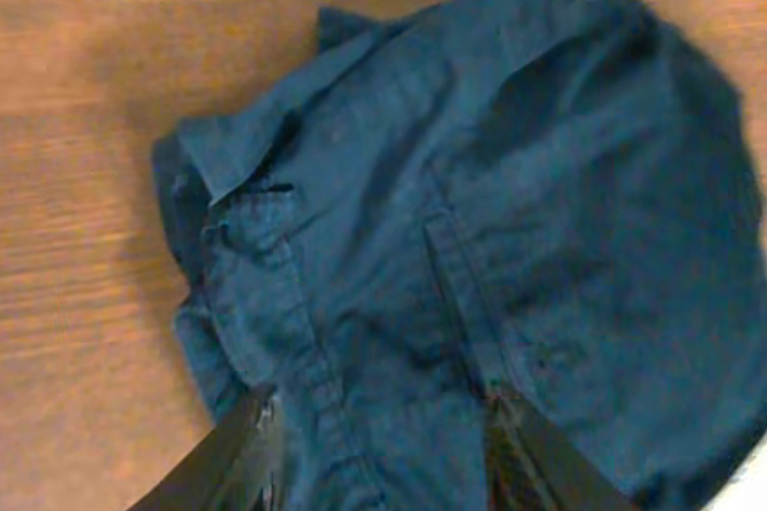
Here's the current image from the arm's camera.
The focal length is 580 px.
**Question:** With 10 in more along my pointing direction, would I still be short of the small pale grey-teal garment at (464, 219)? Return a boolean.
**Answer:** False

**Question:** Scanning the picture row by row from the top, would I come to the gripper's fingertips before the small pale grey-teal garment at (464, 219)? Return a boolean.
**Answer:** False

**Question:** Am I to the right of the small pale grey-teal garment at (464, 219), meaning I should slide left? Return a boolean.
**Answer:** False

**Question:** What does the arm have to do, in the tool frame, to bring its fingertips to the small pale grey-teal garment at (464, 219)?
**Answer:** Right 1.4 in; down 2.1 in; forward 6.9 in

